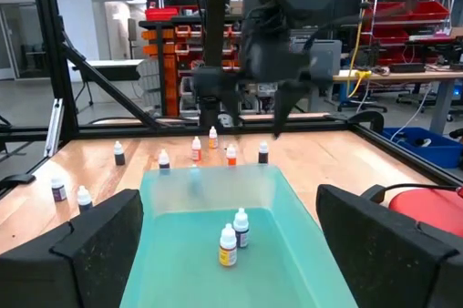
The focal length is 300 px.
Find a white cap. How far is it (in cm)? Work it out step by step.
Pixel: (229, 234)
Opposite edges: (228, 223), (228, 248)
Size in the image = 248 − 223 = 25 px
True size ≈ 2.6 cm
Distance = focal length × true size ÷ size in the image = 300 × 2.6 ÷ 25 = 31.2 cm
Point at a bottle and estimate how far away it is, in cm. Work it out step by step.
Pixel: (229, 254)
Opposite edges: (227, 223), (227, 266)
Size in the image = 266 − 223 = 43 px
True size ≈ 4.8 cm
Distance = focal length × true size ÷ size in the image = 300 × 4.8 ÷ 43 = 33.5 cm
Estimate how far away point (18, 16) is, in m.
4.169
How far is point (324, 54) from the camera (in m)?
2.060
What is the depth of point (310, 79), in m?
0.378
